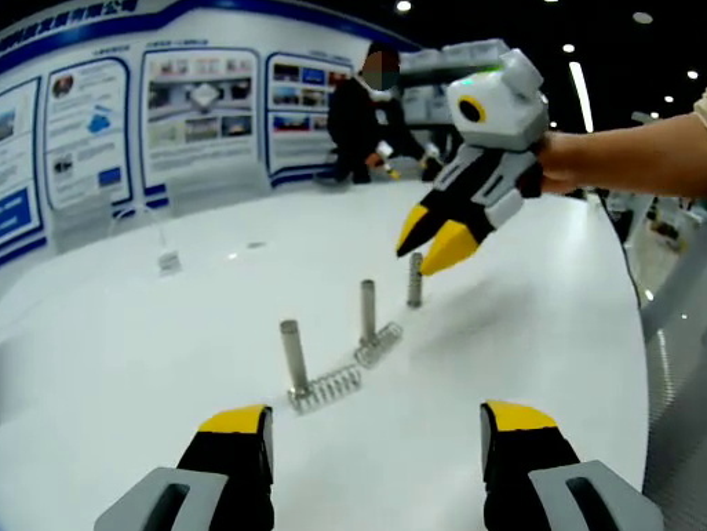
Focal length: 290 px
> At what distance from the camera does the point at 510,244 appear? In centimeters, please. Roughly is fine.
50
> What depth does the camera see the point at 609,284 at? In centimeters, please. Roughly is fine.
32
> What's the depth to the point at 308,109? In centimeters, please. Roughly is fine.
224
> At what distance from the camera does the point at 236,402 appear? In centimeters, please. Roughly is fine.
18
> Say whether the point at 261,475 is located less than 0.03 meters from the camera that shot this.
No
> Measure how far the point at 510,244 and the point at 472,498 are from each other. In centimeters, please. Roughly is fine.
49
